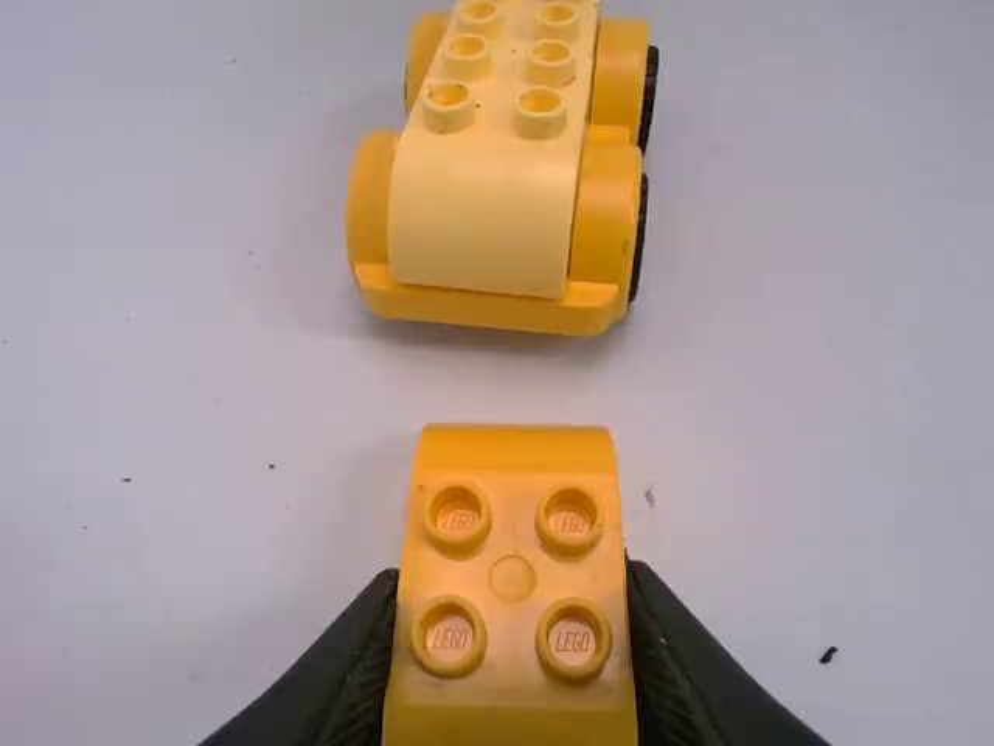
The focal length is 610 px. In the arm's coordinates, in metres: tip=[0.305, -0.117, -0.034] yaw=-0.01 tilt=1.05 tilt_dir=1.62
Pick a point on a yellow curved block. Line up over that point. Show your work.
Yellow curved block: pixel (513, 653)
Spot straight below the gripper: (513, 599)
Offset right in the picture ~ 0.000 m
Offset up in the picture ~ -0.010 m
Picture right, in the arm's axes = (cos(yaw), sin(yaw)) = (cos(-0.01), sin(-0.01)) = (1.000, -0.010)
Picture up, in the arm's axes = (-sin(yaw), cos(yaw)) = (0.010, 1.000)
Move = offset right * picture right + offset up * picture up = 0.000 * (1.000, -0.010) + (-0.010) * (0.010, 1.000) = (0.000, -0.010) m
New position = tip + move = (0.305, -0.117) + (0.000, -0.010) = (0.305, -0.127) m
Length of the move = sqrt(0.000**2 + (-0.010)**2) = 0.010 m
Lined up before moving (within 0.02 m)? 0.010 < 0.02, so yes
